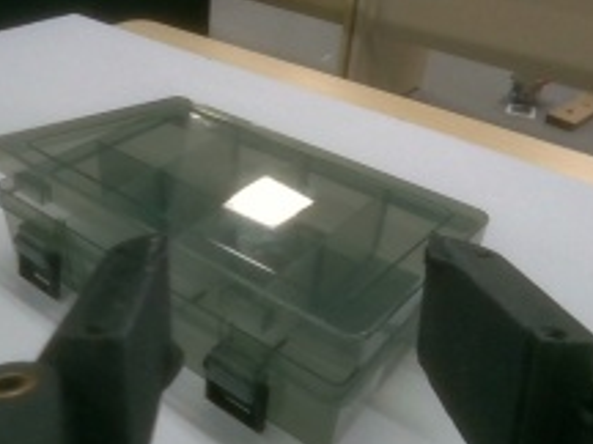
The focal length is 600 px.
### Which sits closer to the camera, the spot at x=558, y=294 or the spot at x=531, y=69, in this frame?
the spot at x=558, y=294

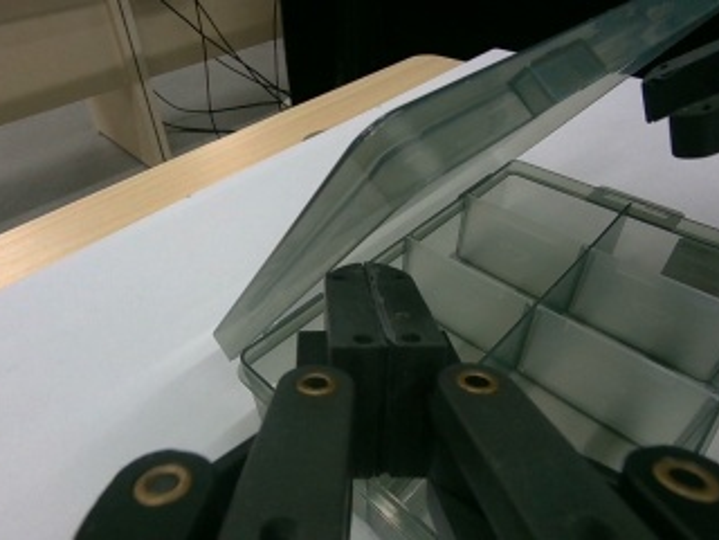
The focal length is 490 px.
### Which sits closer to the camera, the spot at x=392, y=363 or the spot at x=223, y=120, in this frame?
the spot at x=392, y=363

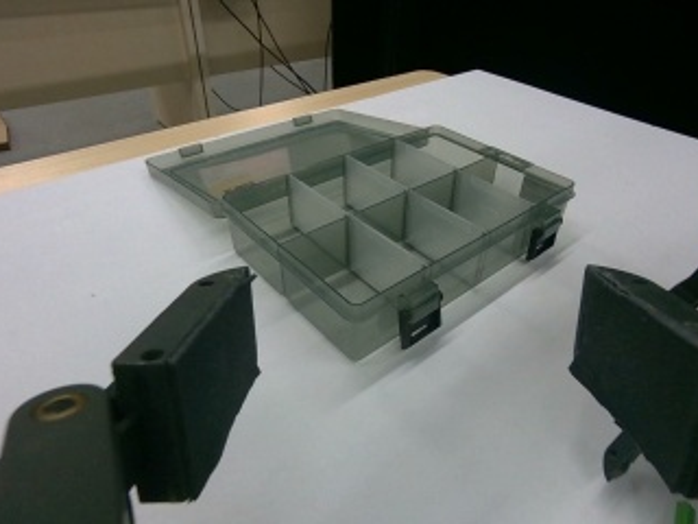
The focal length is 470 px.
### Which sits closer to the camera, the box seen at x=376, y=219 or the spot at x=638, y=483, in this frame?
the spot at x=638, y=483

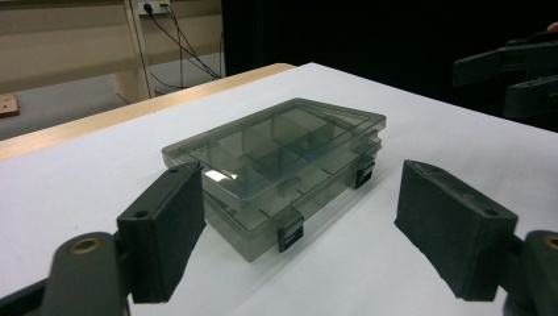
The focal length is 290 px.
### Which sits closer to the camera, the spot at x=490, y=270 or the spot at x=417, y=300, in this frame?
the spot at x=490, y=270

